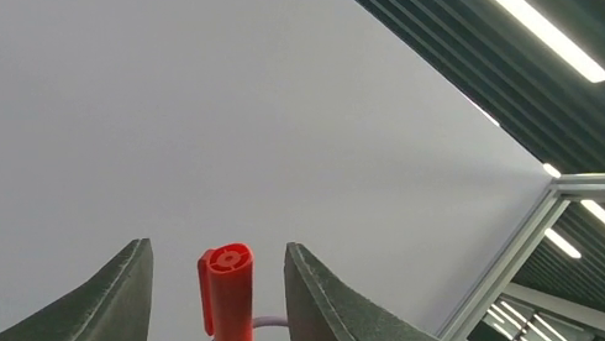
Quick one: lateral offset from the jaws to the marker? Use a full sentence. Measured sideways from the fingers, the position of the marker is 1 millimeter right.
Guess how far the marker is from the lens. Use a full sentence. In this image, the depth of the marker is roughly 134 millimeters.
